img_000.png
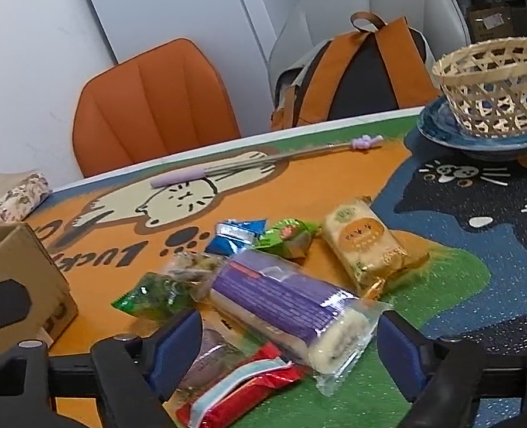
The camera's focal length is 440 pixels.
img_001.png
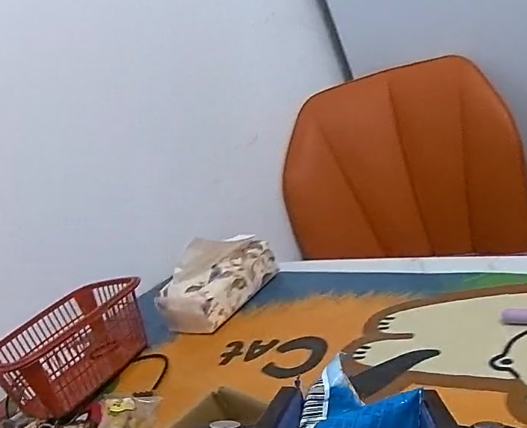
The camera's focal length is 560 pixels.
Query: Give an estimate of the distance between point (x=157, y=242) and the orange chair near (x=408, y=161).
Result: about 51.6cm
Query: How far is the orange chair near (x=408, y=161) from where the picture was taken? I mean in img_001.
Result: about 109.8cm
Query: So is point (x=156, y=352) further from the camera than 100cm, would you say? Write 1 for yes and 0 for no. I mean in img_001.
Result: 0
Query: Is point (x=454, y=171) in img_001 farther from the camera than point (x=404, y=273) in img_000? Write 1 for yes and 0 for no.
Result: 1
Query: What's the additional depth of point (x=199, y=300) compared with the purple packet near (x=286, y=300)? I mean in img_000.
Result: about 6.4cm
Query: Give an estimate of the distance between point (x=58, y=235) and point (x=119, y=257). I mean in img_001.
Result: about 11.2cm
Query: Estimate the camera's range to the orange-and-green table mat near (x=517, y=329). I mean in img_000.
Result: about 19.9cm
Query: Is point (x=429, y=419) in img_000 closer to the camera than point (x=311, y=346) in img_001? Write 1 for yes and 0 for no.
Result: 1
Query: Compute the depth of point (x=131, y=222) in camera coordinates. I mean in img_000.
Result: about 51.5cm
